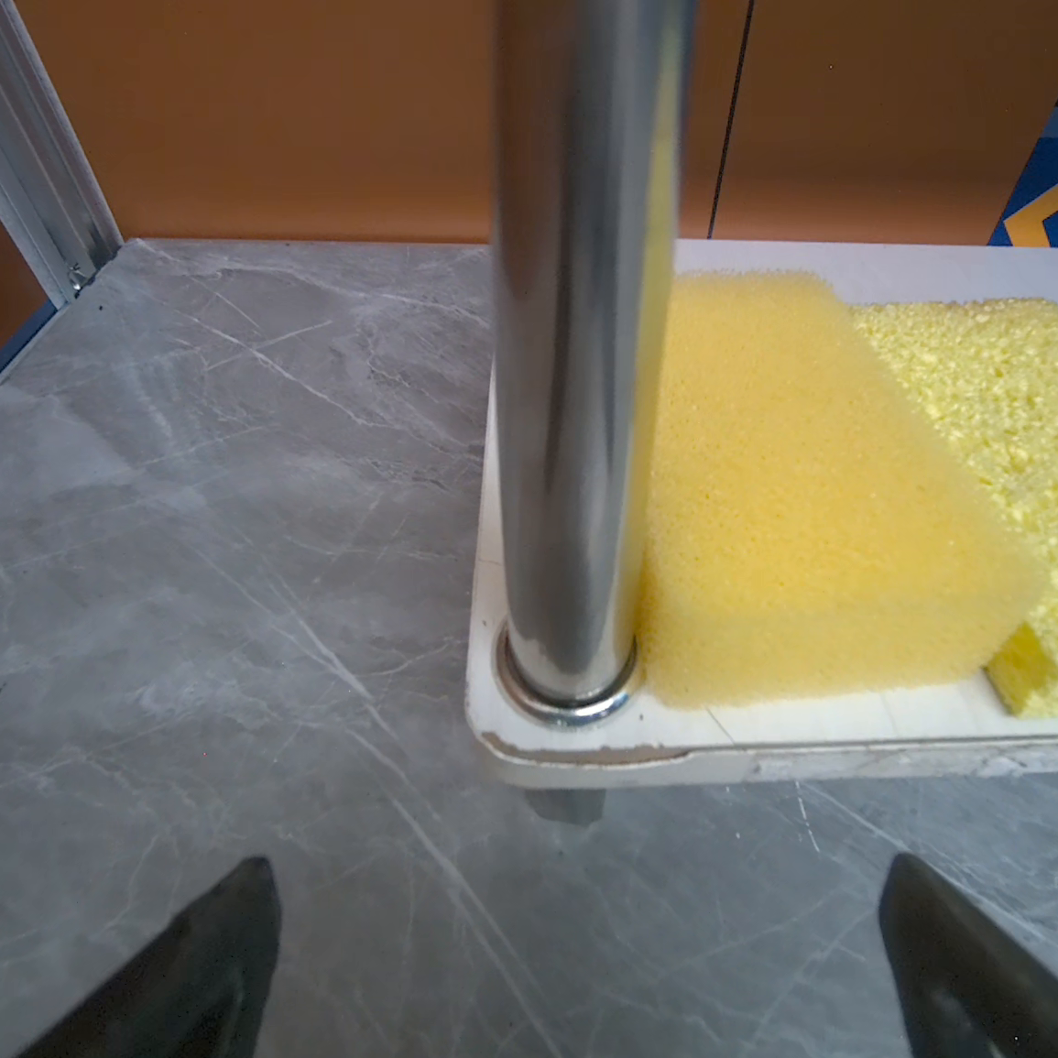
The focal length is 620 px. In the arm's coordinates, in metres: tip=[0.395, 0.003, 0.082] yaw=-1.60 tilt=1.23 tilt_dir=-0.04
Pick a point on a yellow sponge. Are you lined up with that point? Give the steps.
Yellow sponge: at (839, 570)
Where the gripper would land, going straight down: (563, 990)
Error right in the picture ≈ 0.046 m
Error up in the picture ≈ 0.043 m
Picture right, in the arm's axes = (cos(yaw), sin(yaw)) = (cos(-1.60), sin(-1.60)) = (-0.029, -1.000)
Picture up, in the arm's axes = (-sin(yaw), cos(yaw)) = (1.000, -0.029)
Move = error right × picture right + error up × picture up = 0.046 × (-0.029, -1.000) + 0.043 × (1.000, -0.029) = (0.042, -0.047) m
Goal = tip + move = (0.395, 0.003) + (0.042, -0.047) = (0.437, -0.044) m
Length of the move = √(0.042² + (-0.047)²) = 0.063 m
Lined up (within 0.02 m)? 0.063 ≥ 0.02, so no
